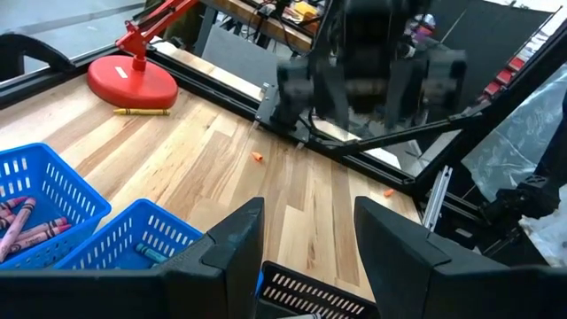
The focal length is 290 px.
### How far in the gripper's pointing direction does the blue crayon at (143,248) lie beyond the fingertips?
164 millimeters

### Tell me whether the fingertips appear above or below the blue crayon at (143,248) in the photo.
above

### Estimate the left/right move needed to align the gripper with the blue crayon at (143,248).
left by 167 millimeters

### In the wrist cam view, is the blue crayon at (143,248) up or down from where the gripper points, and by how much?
down by 141 millimeters

